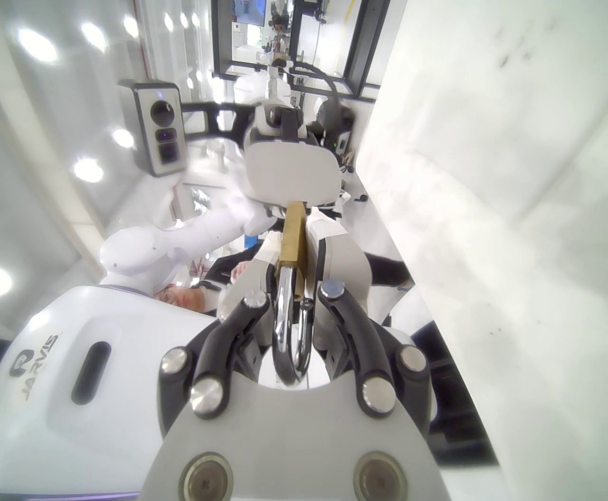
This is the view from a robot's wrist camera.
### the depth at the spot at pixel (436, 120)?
291 mm

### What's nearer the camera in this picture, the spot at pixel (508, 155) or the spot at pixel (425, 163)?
The spot at pixel (508, 155)

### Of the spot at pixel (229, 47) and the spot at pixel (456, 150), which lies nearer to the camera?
The spot at pixel (456, 150)

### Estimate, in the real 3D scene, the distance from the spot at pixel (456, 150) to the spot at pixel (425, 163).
53 mm

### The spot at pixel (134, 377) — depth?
259 mm

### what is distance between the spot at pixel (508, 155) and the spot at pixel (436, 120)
125 mm

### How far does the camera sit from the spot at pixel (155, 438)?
235 mm

